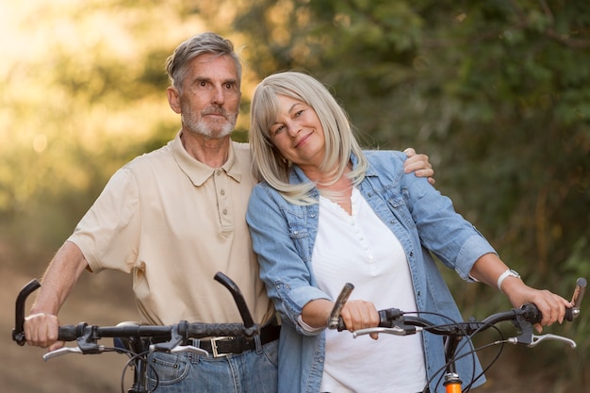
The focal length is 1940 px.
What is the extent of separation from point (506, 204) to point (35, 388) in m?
6.08

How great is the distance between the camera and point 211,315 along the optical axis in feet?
23.3

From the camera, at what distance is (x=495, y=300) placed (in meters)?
14.1

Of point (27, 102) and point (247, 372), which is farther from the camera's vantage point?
point (27, 102)

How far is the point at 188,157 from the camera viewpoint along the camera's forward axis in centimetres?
728

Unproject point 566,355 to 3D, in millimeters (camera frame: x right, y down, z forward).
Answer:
(1932, 1132, 13766)

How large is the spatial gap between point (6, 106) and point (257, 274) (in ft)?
50.5

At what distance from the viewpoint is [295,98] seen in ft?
23.4

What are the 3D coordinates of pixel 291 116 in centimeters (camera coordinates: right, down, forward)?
(-1, -29, 709)

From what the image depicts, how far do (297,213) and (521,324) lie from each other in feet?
3.65

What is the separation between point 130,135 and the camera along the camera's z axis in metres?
21.5

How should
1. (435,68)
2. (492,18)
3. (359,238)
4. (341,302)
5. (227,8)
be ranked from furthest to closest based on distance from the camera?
(227,8), (435,68), (492,18), (359,238), (341,302)

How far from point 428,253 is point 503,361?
30.4 ft

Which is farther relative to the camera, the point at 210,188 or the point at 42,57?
the point at 42,57

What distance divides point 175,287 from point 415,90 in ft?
28.6

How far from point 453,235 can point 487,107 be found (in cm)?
538

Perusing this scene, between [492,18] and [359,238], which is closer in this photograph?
[359,238]

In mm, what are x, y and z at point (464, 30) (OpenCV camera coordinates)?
(993, -974, 11375)

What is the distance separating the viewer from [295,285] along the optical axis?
6555mm

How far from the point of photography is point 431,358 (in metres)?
6.91

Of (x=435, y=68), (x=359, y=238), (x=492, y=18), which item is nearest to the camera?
(x=359, y=238)

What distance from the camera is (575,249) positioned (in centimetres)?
1230

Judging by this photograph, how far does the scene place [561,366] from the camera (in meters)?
14.3
